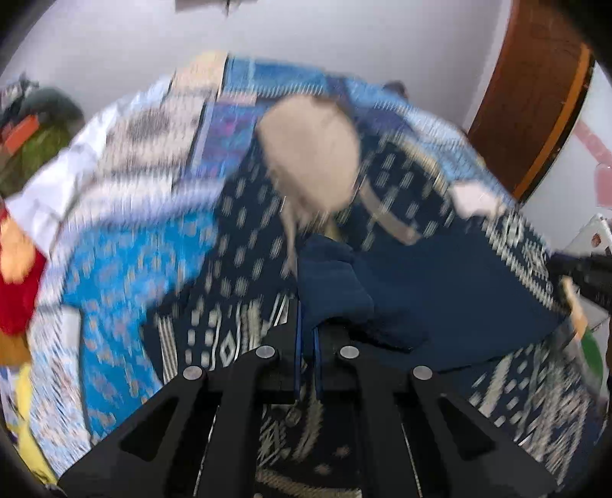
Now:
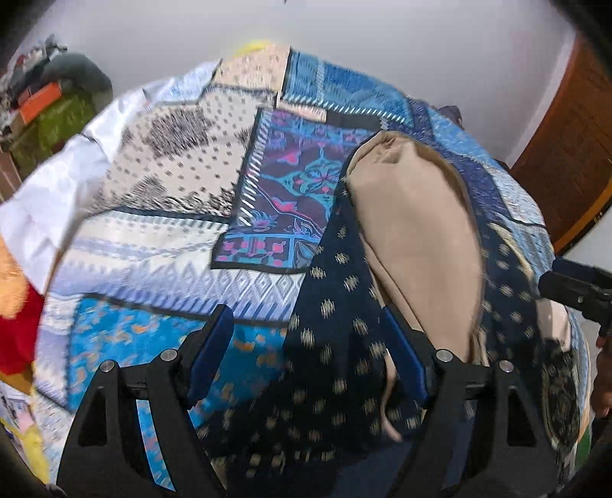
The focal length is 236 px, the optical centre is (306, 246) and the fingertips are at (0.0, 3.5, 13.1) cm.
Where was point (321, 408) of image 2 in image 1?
[241, 258]
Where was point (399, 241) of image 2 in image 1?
[291, 151]
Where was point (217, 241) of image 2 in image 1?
[176, 179]
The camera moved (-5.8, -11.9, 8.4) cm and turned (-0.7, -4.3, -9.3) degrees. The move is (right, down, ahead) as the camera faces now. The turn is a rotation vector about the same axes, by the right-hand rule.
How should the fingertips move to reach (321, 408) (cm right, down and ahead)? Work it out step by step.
Same point in image 1: (241, 258)
Lens distortion: too large to triangulate
Depth by eye ≈ 14.4 cm
Right of the camera ≈ 1.1 cm
Down from the camera ≈ 11.9 cm
From the fingertips = (right, down, depth) - fingertips = (1.1, 11.9, 14.4) - (0.0, 3.5, 13.1) = (1.1, 8.4, 1.3) cm
Between the fingers? no
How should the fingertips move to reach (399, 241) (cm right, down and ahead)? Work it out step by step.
Same point in image 1: (291, 151)
Lens distortion: too large to triangulate
Depth by eye ≈ 16.9 cm
Right of the camera ≈ 7.1 cm
Down from the camera ≈ -0.4 cm
From the fingertips = (right, down, depth) - fingertips = (7.1, -0.4, 16.9) - (0.0, 3.5, 13.1) = (7.1, -3.9, 3.8) cm
Between the fingers? no
